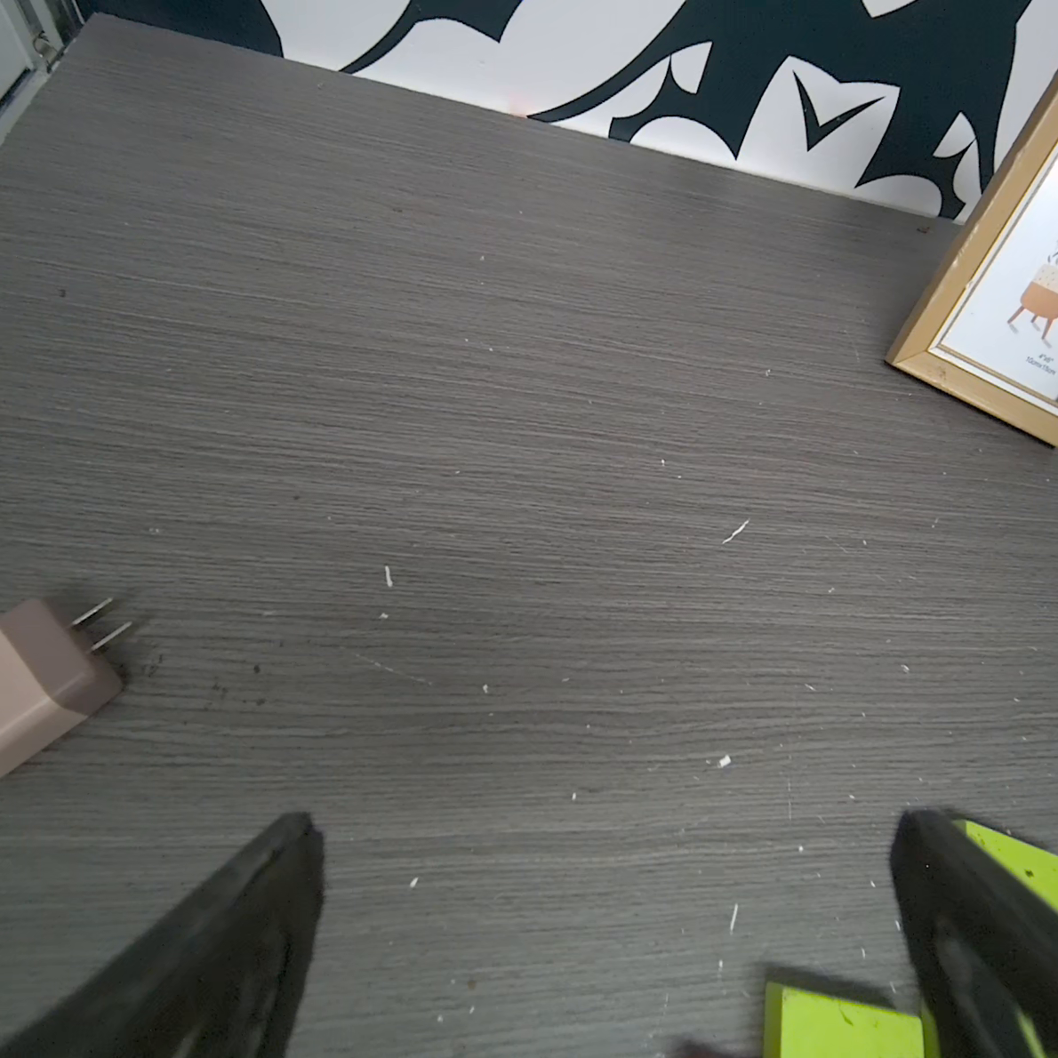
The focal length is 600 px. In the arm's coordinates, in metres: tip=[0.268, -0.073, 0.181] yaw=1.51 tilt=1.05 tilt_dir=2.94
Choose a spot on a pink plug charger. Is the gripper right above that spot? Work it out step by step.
Pink plug charger: pixel (4, 687)
Where the gripper would land: (497, 887)
Error right in the picture ≈ -0.175 m
Error up in the picture ≈ 0.054 m
Picture right, in the arm's axes = (cos(yaw), sin(yaw)) = (cos(1.51), sin(1.51)) = (0.061, 0.998)
Picture up, in the arm's axes = (-sin(yaw), cos(yaw)) = (-0.998, 0.061)
Move = error right × picture right + error up × picture up = -0.175 × (0.061, 0.998) + 0.054 × (-0.998, 0.061) = (-0.065, -0.171) m
New position = tip + move = (0.268, -0.073) + (-0.065, -0.171) = (0.203, -0.244) m
Distance to move = √((-0.065)² + (-0.171)²) = 0.183 m
Lined up (within 0.02 m)? 0.183 ≥ 0.02, so no
